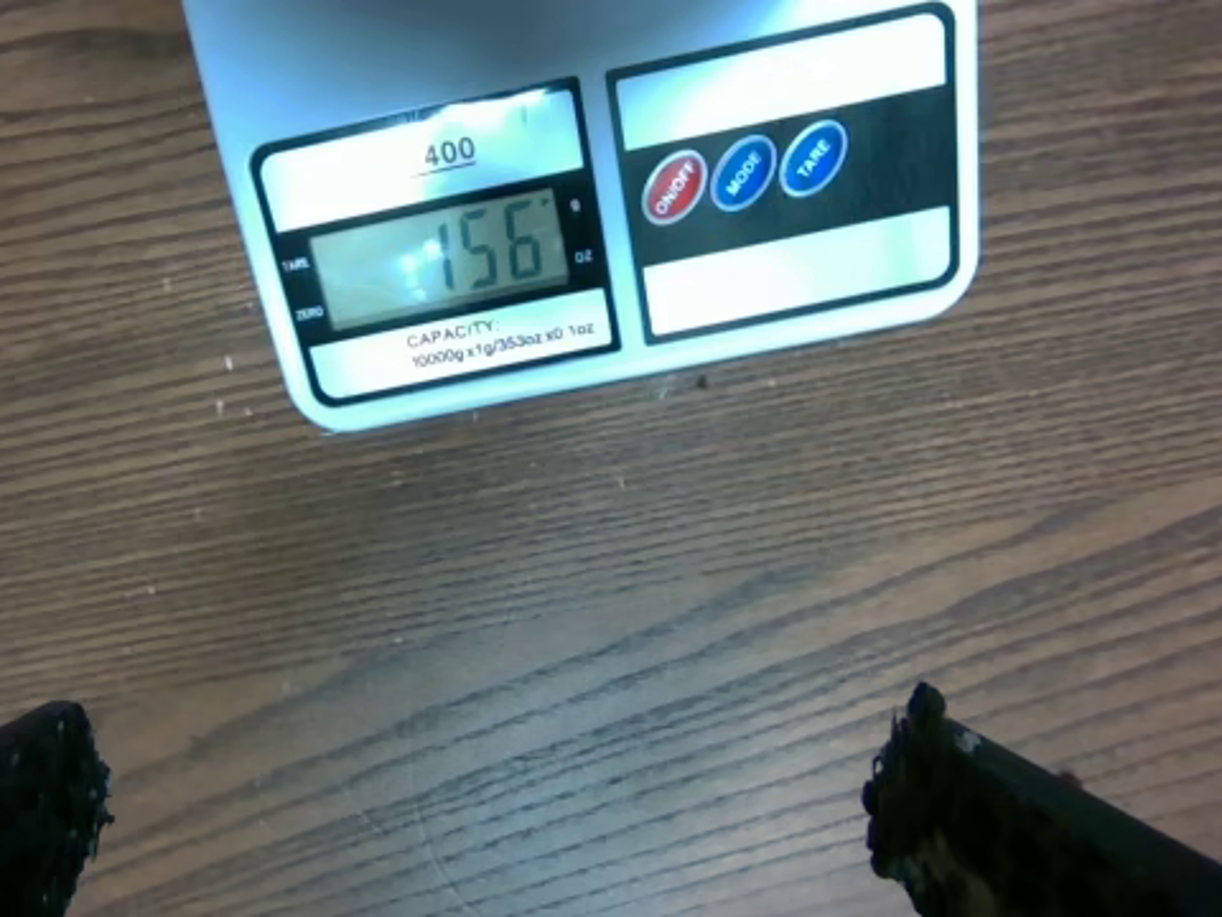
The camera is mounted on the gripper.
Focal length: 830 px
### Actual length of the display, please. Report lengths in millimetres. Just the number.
52

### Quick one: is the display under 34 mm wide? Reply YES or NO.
YES.

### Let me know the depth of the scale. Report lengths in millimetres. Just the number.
170

